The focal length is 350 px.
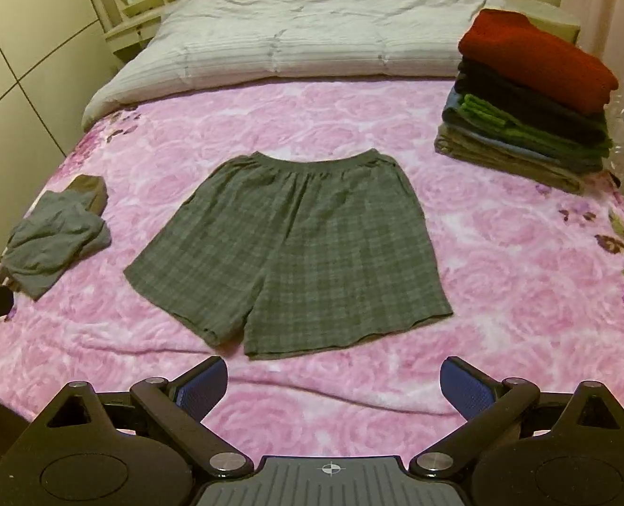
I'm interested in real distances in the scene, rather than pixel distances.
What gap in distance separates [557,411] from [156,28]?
2.226 m

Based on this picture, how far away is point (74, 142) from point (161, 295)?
6.165 feet

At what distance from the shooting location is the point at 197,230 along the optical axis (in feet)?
1.972

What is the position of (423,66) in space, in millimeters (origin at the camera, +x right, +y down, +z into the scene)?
(279, -486, 790)

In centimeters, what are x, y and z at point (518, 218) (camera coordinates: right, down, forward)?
(33.8, -6.2, 50.9)

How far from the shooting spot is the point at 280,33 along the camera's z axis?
0.868m

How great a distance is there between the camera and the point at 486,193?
0.556 meters

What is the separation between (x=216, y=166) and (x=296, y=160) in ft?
0.568

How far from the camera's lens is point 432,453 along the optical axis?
57mm

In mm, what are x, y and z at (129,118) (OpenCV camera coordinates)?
(-584, -437, 965)

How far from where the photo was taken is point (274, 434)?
366mm

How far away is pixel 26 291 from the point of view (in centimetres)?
57.0

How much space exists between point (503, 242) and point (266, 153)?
489 millimetres

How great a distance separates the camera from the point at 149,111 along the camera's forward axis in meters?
0.956

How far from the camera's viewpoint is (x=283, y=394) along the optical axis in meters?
0.401

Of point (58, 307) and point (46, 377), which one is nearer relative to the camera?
point (46, 377)

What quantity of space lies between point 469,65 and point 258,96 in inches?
22.18

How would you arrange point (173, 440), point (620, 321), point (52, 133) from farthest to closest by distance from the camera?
point (52, 133), point (620, 321), point (173, 440)

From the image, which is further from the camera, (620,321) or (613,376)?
(620,321)

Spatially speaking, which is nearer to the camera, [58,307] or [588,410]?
[588,410]

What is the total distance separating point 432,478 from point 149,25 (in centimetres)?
225.0

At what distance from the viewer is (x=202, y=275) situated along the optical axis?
0.547 meters

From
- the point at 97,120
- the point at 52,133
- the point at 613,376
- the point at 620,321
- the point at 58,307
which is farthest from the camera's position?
the point at 52,133
